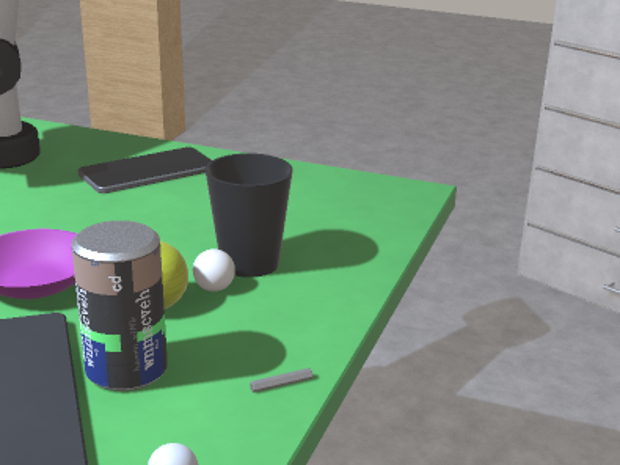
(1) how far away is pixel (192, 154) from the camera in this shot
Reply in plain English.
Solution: Somewhere near 119.9 centimeters.
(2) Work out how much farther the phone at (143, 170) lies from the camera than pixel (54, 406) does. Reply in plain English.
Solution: Looks like 43.8 centimeters.
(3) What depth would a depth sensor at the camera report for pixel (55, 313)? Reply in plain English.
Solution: Estimated at 83.3 centimeters.
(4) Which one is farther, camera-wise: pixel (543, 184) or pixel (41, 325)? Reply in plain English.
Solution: Pixel (543, 184) is the more distant one.
